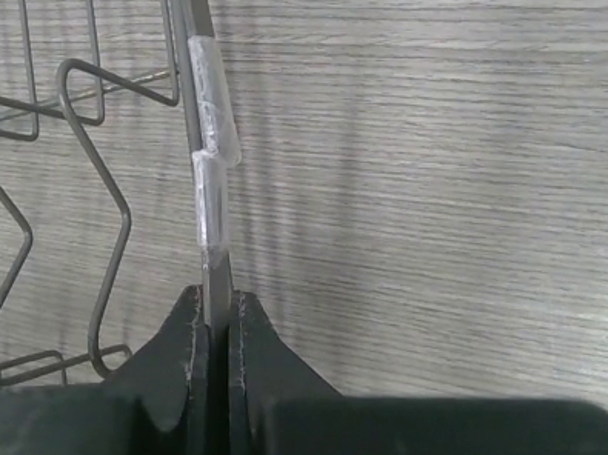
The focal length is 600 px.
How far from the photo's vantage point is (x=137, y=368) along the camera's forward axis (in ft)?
0.292

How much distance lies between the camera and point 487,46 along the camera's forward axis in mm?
205

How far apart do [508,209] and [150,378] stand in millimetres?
151

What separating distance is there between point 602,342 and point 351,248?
8.3 cm

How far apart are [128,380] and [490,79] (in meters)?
0.165

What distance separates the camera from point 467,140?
20.7 centimetres

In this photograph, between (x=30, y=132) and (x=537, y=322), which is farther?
(x=30, y=132)

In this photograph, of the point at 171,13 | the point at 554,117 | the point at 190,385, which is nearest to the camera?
the point at 190,385

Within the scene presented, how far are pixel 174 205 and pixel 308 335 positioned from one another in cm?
7.1

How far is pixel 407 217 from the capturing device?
8.32 inches

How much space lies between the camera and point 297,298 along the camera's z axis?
220 mm

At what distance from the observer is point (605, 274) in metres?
0.198

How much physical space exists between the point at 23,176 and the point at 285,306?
0.416 ft

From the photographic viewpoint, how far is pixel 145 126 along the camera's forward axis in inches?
9.19

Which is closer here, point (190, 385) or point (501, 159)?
point (190, 385)

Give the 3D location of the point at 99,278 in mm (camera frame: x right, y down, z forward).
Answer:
(-84, 21, 238)

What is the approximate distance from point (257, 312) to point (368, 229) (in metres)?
0.100

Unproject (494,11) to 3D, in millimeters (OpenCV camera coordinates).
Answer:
(62, -71, 205)

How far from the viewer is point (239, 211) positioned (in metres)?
0.225

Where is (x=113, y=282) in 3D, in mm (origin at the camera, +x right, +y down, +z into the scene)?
(-77, 22, 236)

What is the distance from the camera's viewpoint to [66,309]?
0.242 meters

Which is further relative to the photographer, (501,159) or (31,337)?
(31,337)

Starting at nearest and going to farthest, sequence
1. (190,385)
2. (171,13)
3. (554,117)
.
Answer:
(190,385), (554,117), (171,13)
